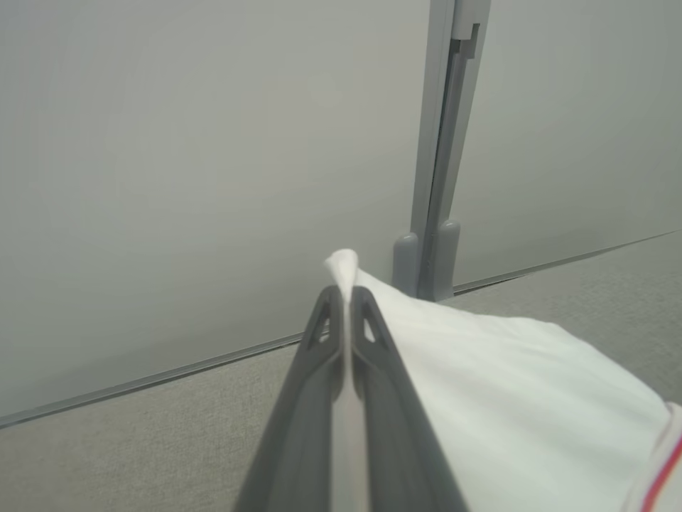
In camera coordinates, point (116, 429) has a depth of nineteen centimetres.
In camera coordinates, point (83, 107) has a depth of twenty-seven centimetres.
In camera coordinates, point (121, 409) has a depth of twenty centimetres.
